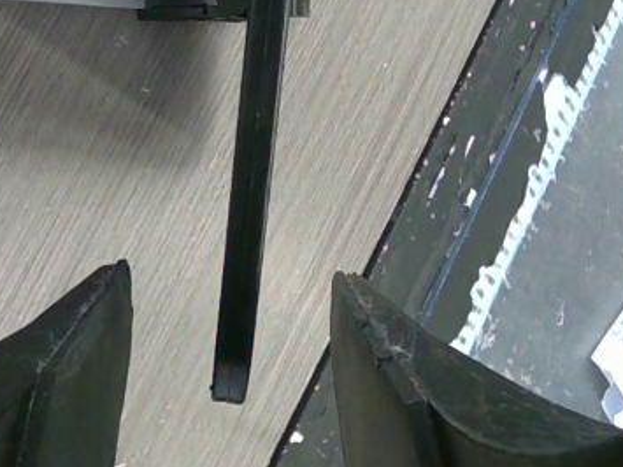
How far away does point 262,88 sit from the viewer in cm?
13.0

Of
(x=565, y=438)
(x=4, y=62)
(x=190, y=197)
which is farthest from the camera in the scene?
(x=190, y=197)

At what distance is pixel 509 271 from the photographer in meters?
0.53

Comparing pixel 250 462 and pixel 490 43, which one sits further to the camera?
pixel 490 43

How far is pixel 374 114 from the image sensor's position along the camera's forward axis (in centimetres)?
40.0

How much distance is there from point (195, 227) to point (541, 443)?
27.8cm

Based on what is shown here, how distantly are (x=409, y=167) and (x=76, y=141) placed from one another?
0.21 metres

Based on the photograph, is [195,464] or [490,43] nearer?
[195,464]

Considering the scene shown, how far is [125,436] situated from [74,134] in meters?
0.14

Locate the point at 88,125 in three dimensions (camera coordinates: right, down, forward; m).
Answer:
(-0.087, -0.042, 0.286)

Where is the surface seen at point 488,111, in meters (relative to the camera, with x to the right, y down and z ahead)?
(0.106, -0.074, 0.468)

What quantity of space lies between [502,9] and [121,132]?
0.857 ft

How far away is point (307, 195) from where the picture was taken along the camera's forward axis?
381 millimetres

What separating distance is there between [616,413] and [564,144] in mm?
287

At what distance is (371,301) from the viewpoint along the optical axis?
0.12 meters

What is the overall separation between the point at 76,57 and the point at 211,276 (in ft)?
0.40

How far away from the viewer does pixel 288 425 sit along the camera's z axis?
0.42 m

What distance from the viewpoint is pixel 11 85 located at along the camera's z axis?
0.26 m

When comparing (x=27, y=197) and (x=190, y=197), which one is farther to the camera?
(x=190, y=197)

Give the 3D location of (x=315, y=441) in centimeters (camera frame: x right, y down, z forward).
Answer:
(0.0, 11.6, 43.2)

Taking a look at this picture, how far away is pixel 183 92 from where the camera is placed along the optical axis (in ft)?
1.03

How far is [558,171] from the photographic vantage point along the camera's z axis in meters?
0.54

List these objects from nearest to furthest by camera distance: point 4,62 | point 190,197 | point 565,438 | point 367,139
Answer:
point 565,438 < point 4,62 < point 190,197 < point 367,139
